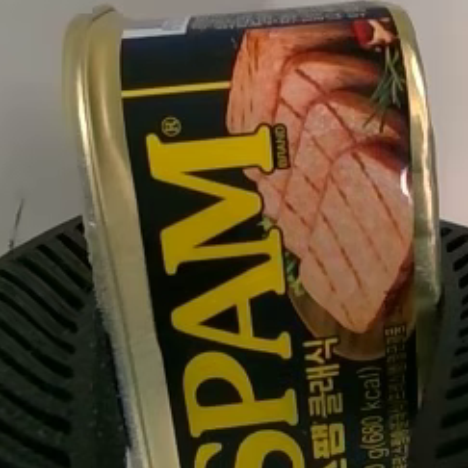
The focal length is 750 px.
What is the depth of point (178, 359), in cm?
10.6
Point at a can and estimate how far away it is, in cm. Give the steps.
Pixel: (255, 147)
Edges: (98, 301), (437, 252)
Span in pixels = √((437 − 98)² + (301 − 252)²) = 343 px
True span ≈ 4.8 cm
Distance from the camera = focal length × true span / span in pixels = 750 × 4.8 / 343 = 10.5 cm
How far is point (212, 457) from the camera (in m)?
0.11
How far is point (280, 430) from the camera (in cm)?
11.1
